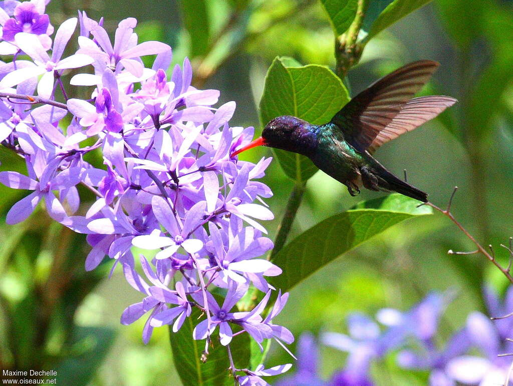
approx. length of the hummingbird at (362,130) (m) = 0.110
the green leaf at (340,236)/the thin flower stem at (205,296) farther from lens = green leaf
